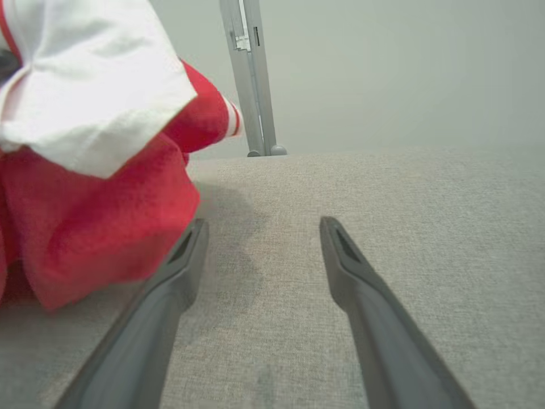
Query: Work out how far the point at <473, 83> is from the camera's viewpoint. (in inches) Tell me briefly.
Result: The point at <473, 83> appears at a camera distance of 22.0 in.
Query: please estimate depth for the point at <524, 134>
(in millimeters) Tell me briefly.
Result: The point at <524, 134> appears at a camera distance of 597 mm.
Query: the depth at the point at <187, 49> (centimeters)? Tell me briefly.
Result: The z-distance from the camera to the point at <187, 49> is 57.9 cm.
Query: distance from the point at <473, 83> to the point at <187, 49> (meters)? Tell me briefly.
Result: The estimated distance from the point at <187, 49> to the point at <473, 83> is 0.576 m.
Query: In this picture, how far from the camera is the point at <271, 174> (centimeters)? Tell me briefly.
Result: In camera coordinates, the point at <271, 174> has a depth of 34.0 cm.
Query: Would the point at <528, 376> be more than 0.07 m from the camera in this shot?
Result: Yes.
